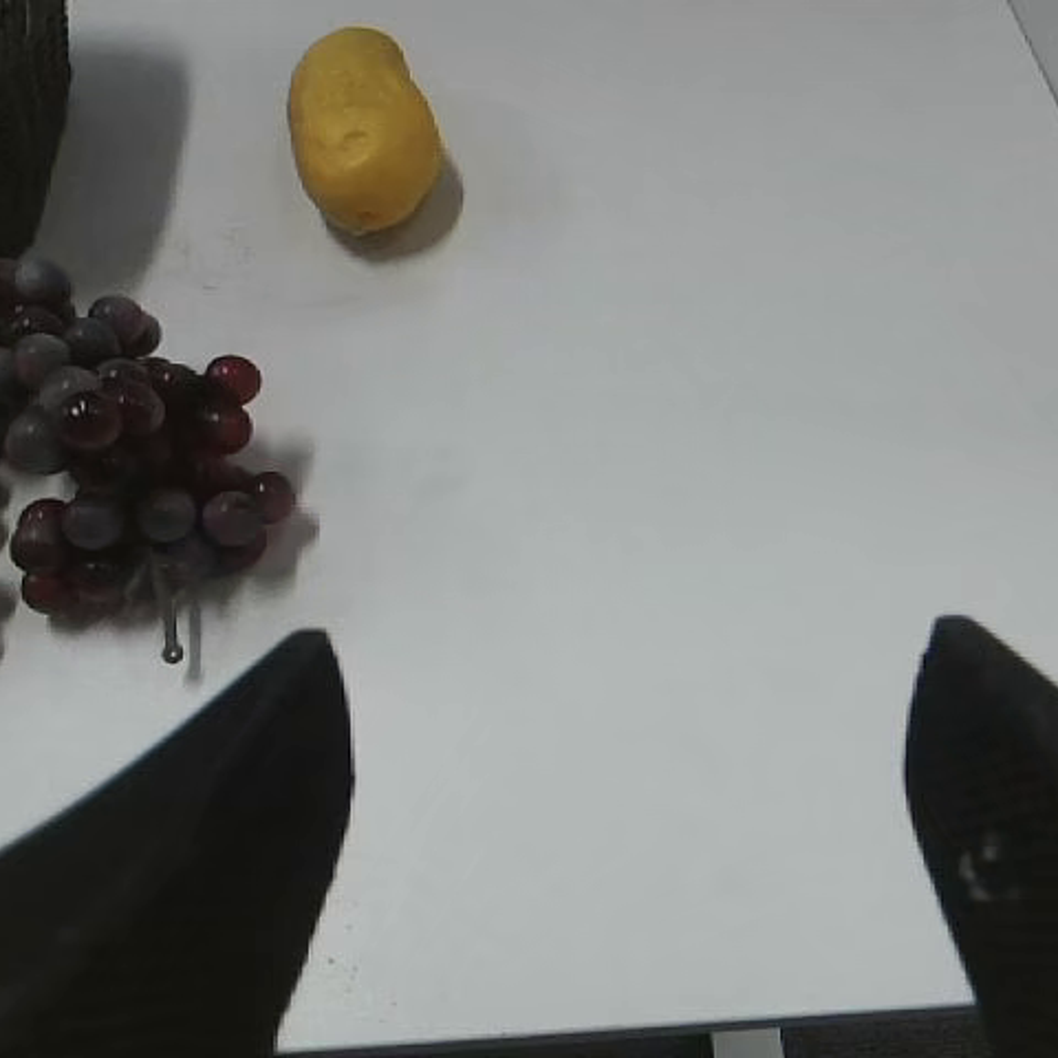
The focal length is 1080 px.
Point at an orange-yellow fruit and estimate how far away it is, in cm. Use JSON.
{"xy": [366, 128], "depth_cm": 42.2}
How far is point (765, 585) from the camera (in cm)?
37.6
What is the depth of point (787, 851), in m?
0.323
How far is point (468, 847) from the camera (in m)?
0.320
